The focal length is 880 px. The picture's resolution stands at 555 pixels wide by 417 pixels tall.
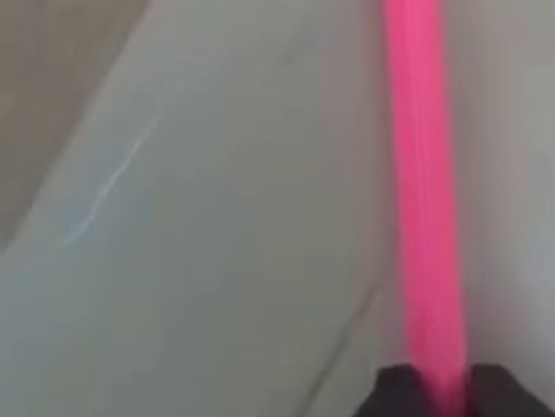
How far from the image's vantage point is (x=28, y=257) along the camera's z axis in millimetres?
90

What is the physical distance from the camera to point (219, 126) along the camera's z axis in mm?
88

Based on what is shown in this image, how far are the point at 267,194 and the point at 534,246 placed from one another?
0.027 meters

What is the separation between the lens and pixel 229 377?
0.288 ft

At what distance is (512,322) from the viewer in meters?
0.086

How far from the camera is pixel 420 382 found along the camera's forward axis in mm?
89

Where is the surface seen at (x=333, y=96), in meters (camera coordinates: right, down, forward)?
(0.006, -0.011, 0.087)

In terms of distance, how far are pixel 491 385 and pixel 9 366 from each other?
0.156 ft

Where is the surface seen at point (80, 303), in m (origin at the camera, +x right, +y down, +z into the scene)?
(-0.019, 0.010, 0.089)

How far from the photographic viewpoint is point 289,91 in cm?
8.8

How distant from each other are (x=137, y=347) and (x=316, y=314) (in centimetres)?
1.8

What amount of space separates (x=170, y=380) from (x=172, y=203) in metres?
0.018

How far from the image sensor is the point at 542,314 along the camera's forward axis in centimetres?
8.5

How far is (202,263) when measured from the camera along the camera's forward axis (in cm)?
8.8

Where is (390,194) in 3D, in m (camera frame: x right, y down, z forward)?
(0.011, -0.001, 0.087)

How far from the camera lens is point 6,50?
0.296 ft

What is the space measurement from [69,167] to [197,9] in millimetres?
20
